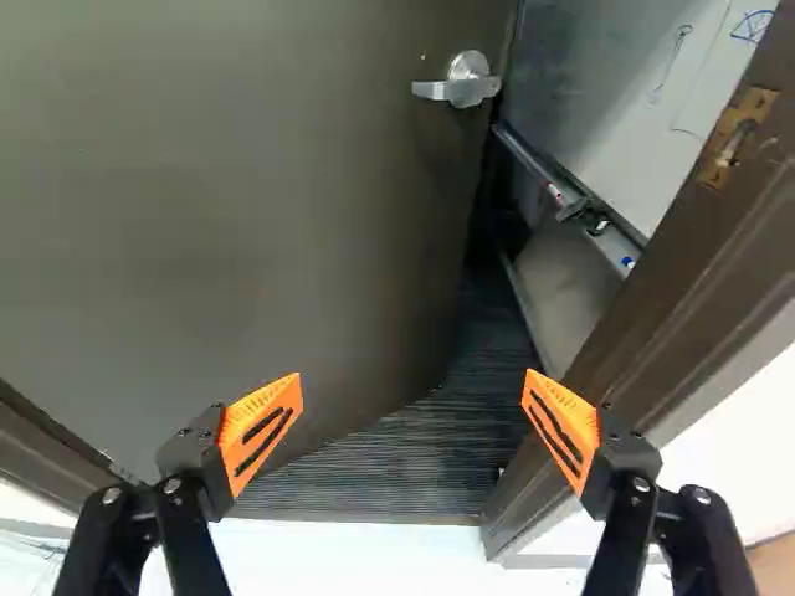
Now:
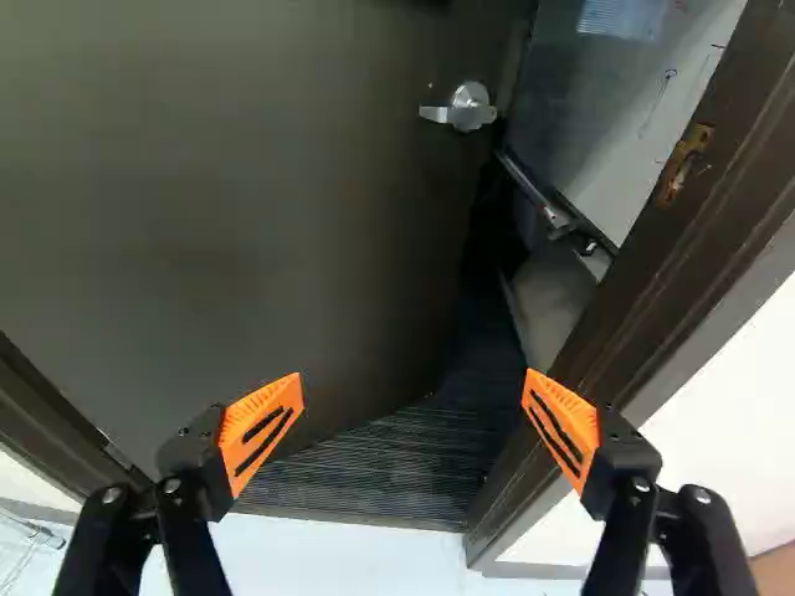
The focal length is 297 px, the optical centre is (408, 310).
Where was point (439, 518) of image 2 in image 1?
[456, 512]
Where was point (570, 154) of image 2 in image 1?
[575, 125]
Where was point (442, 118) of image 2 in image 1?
[438, 95]
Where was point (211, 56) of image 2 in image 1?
[169, 40]
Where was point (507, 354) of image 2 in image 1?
[515, 342]
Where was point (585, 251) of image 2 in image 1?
[596, 230]
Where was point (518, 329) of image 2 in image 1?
[525, 313]
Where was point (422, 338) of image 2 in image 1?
[428, 332]
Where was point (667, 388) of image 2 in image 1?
[714, 396]
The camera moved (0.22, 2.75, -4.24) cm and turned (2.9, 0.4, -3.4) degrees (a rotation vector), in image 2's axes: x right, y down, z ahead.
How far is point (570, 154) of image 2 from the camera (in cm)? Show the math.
In image 1: (575, 125)
Lens distortion: small
Without the rotation = (575, 125) rotated by (-2.9, -0.4, 3.4) degrees = (577, 156)
Shift in x = 577 - 570 = 7 px, too small to triangulate
Depth by eye ≈ 107.3 cm
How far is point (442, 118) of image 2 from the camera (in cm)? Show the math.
In image 1: (438, 95)
Lens distortion: small
Without the rotation = (438, 95) rotated by (-2.9, -0.4, 3.4) degrees = (447, 119)
Shift in x = 447 - 442 = 5 px, too small to triangulate
Depth by eye ≈ 51.8 cm
